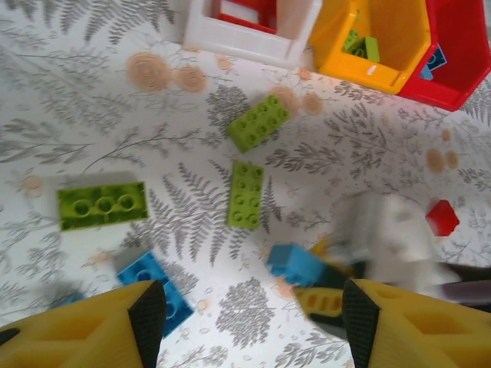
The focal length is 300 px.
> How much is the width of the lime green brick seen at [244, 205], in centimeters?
3.2 cm.
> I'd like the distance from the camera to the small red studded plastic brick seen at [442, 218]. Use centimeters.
40.2 cm.
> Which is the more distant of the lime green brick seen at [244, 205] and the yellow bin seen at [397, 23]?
The yellow bin.
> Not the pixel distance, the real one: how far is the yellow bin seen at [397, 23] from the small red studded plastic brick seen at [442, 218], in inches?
10.4 in.
